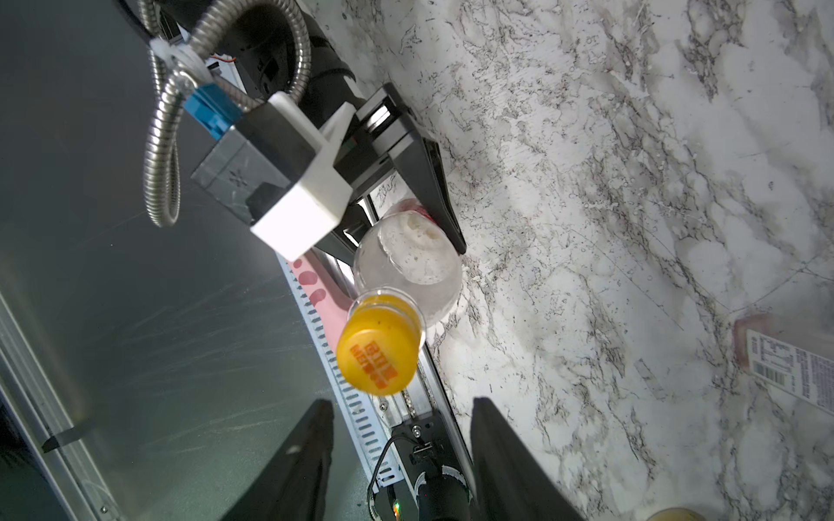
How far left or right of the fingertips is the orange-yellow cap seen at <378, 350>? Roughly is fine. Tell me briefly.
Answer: About 1 cm left, I think.
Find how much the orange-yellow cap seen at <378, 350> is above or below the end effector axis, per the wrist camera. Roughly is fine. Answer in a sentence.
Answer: Nudge it 2 cm up.
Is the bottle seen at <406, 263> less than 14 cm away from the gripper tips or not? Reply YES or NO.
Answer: YES
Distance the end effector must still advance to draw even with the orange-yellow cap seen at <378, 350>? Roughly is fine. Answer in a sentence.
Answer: The orange-yellow cap seen at <378, 350> is 1 cm ahead.
